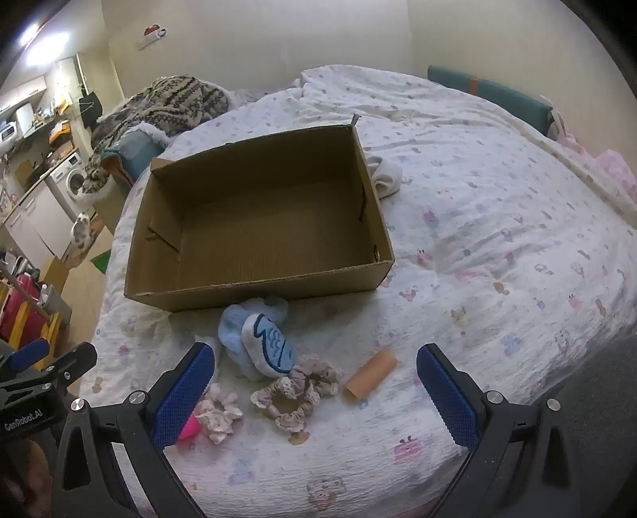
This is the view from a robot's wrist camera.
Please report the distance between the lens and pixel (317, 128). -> 25.1cm
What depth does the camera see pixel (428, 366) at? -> 9.2cm
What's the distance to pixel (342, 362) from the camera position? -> 22.1cm
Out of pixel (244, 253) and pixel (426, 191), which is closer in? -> pixel (244, 253)
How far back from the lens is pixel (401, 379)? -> 19.6cm
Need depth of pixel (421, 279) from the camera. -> 28.5cm
